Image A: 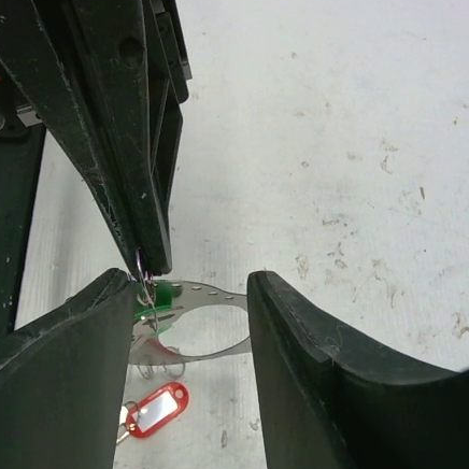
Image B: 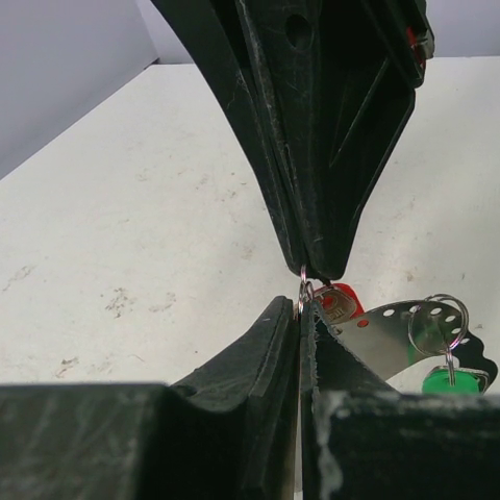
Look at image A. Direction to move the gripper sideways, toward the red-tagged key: left.
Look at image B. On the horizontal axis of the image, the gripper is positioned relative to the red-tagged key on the left.
